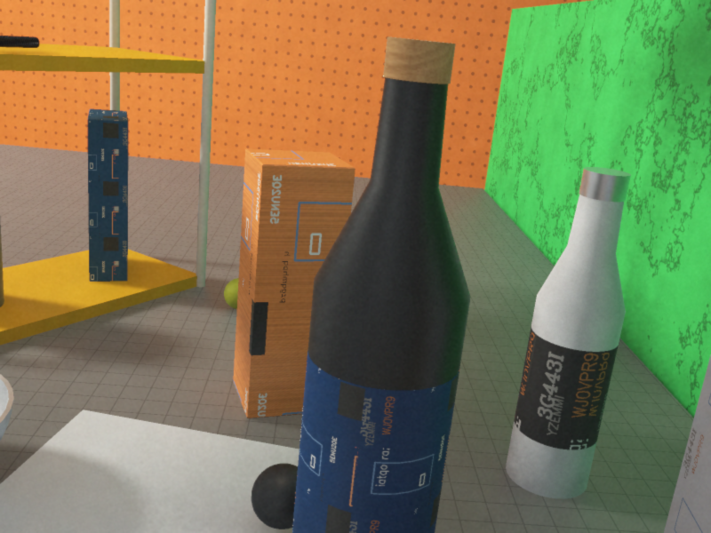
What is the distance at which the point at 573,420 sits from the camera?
51.2 cm

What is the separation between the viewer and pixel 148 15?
2717mm

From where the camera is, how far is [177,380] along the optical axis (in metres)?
0.645

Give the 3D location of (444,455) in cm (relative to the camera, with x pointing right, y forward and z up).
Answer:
(4.5, 37.1, -9.4)

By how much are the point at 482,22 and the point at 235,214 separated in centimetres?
160.7

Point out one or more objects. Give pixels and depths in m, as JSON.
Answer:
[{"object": "box", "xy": [107, 194], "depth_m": 0.792}]

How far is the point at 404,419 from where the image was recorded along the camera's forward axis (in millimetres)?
341

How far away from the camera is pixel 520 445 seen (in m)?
0.538

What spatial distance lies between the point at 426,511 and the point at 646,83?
0.656 m

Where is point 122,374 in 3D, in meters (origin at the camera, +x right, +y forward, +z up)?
(-0.202, 0.646, -0.094)

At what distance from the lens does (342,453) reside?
1.146 ft

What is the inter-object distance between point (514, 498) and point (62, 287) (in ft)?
1.706

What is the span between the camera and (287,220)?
0.552 metres

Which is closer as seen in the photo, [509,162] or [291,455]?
[291,455]

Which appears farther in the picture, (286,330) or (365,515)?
(286,330)

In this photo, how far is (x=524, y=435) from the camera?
20.97 inches

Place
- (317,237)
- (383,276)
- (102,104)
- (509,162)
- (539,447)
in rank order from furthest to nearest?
1. (102,104)
2. (509,162)
3. (317,237)
4. (539,447)
5. (383,276)

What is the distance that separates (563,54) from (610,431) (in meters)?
0.723
